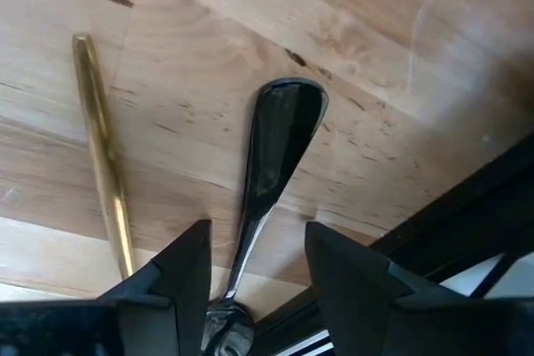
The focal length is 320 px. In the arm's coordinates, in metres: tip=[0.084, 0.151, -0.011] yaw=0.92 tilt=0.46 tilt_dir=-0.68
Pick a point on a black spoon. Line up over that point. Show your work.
Black spoon: at (275, 169)
Where the gripper would land: (267, 226)
Offset right in the picture ≈ 0.000 m
Offset up in the picture ≈ 0.028 m
Picture right, in the arm's axes = (cos(yaw), sin(yaw)) = (cos(0.92), sin(0.92)) = (0.606, 0.796)
Picture up, in the arm's axes = (-sin(yaw), cos(yaw)) = (-0.796, 0.606)
Move = offset right * picture right + offset up * picture up = 0.000 * (0.606, 0.796) + 0.028 * (-0.796, 0.606) = (-0.022, 0.017) m
Goal = tip + move = (0.084, 0.151) + (-0.022, 0.017) = (0.062, 0.168) m
Distance to move = sqrt((-0.022)^2 + 0.017^2) = 0.028 m
Lined up already (within 0.02 m)? 0.028 >= 0.02, so no
